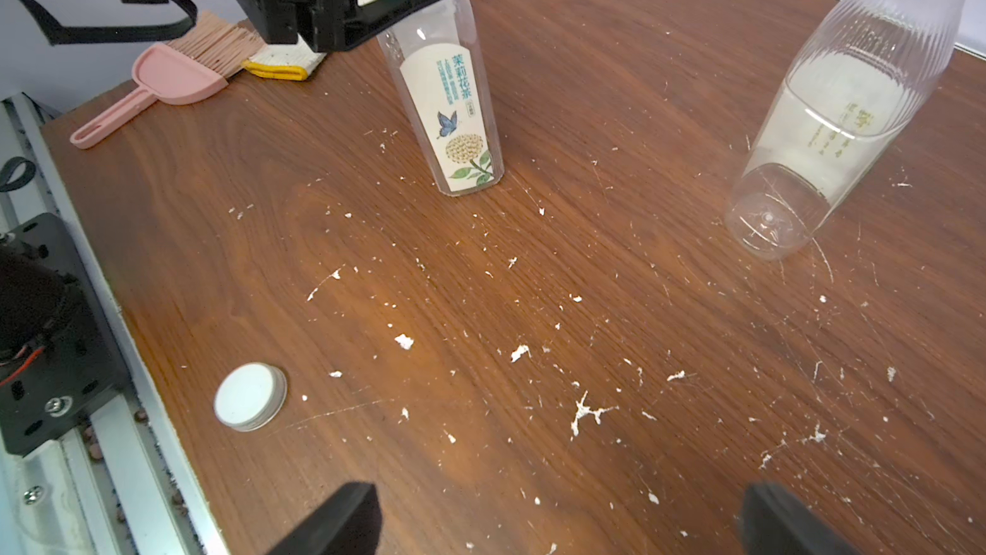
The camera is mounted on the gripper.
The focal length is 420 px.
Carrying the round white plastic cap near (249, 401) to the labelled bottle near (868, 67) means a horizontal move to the right in the frame.
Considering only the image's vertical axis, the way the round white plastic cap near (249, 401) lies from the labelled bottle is down.
